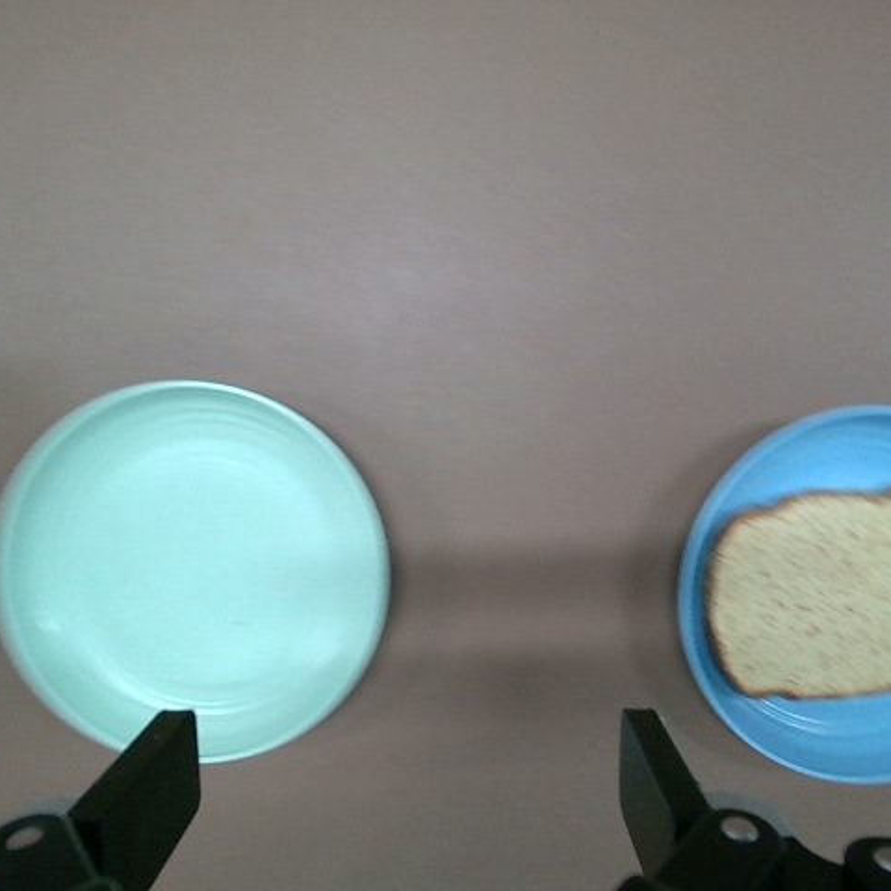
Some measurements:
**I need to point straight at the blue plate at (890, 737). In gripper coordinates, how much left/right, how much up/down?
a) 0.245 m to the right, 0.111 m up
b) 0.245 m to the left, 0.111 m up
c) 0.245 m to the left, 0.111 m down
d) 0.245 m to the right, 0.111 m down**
d) 0.245 m to the right, 0.111 m down

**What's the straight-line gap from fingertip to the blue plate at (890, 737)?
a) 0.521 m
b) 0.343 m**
b) 0.343 m

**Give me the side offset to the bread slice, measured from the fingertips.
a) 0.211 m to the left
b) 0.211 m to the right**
b) 0.211 m to the right

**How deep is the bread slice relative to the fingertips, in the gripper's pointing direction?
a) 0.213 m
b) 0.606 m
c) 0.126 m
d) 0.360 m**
a) 0.213 m

